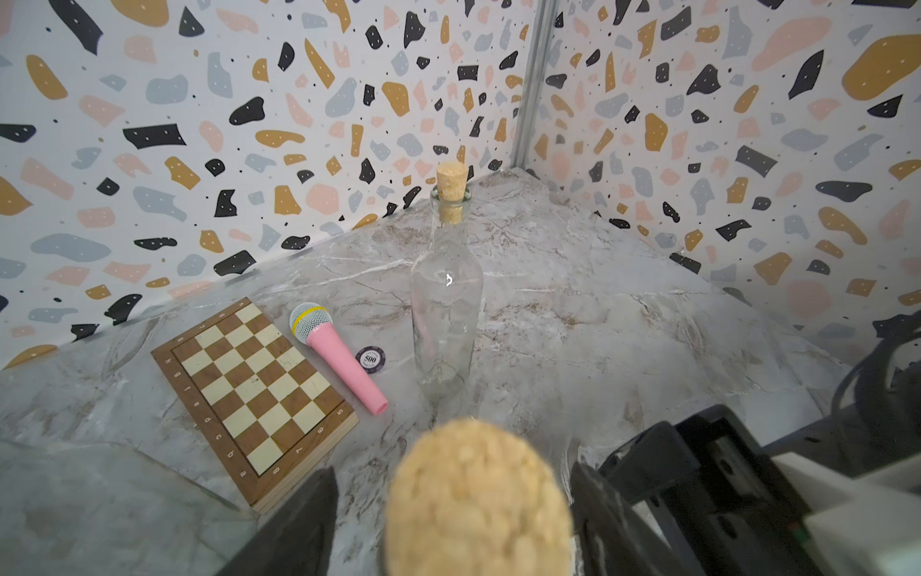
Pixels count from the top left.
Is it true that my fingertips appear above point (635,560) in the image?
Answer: yes
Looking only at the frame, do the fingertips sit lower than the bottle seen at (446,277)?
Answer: yes
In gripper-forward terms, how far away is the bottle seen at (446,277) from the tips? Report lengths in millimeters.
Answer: roughly 182 millimeters
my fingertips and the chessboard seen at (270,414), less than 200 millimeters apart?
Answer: no
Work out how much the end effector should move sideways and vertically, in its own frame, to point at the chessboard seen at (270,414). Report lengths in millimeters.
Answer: left 201 millimeters, down 175 millimeters
